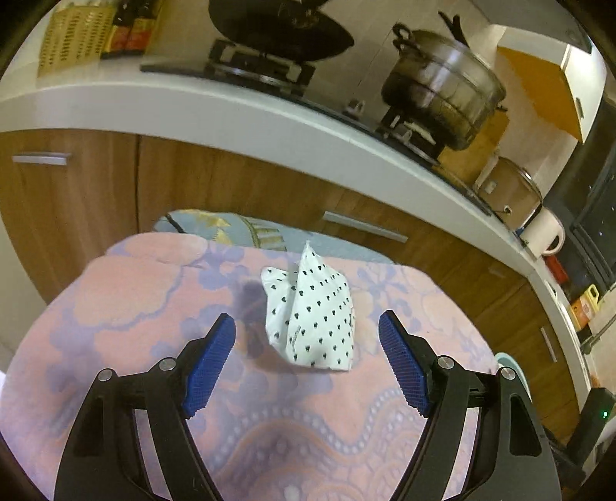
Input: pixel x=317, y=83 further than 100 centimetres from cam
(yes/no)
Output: no
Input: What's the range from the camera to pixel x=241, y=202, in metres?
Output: 0.26 metres
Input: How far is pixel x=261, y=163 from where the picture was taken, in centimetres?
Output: 23 centimetres
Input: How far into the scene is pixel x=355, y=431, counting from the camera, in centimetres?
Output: 13 centimetres
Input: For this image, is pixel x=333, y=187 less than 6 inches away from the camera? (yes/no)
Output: no
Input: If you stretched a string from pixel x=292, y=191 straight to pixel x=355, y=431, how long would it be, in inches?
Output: 9 inches
